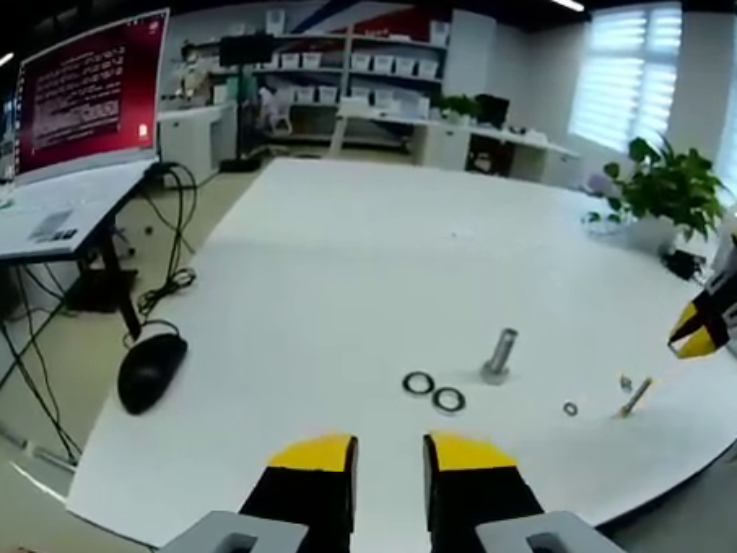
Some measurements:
**Range to the point at [526, 46]?**
4.08 metres

**Work out how far the point at [501, 43] is from the camera's viewpoint.**
4.11 metres

**distance the point at [285, 293] and the point at [501, 43]**
5.55 metres

**Taking depth into account, what's the distance between the point at [137, 449] and the point at [508, 88]?**
5.68 metres

**Compare the depth of the point at [371, 129] and the point at [457, 433]. Which is farther?**
The point at [371, 129]

**What is the distance between the camera and the point at [137, 449]?**
0.25 metres

**How far off is the point at [526, 46] from the point at [371, 129]?**
2.87 metres

**Depth ordering question: the point at [285, 293] in front of the point at [508, 88] relative to the camera? True or false?**
True

